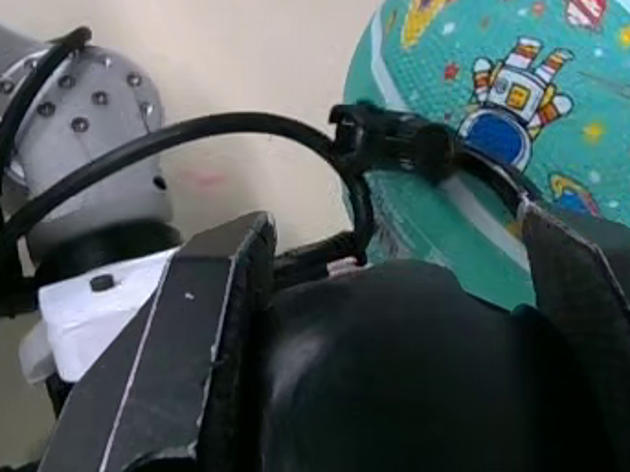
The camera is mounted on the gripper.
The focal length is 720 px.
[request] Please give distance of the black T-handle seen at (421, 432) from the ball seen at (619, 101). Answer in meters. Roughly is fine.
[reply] 0.13 meters
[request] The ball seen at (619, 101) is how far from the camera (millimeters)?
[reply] 176 millimeters
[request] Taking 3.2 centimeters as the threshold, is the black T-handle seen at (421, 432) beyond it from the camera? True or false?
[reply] True
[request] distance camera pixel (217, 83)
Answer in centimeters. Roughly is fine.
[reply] 38 centimeters
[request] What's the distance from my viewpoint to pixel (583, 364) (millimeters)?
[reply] 79 millimeters
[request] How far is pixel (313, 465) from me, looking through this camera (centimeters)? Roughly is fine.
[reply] 7 centimeters
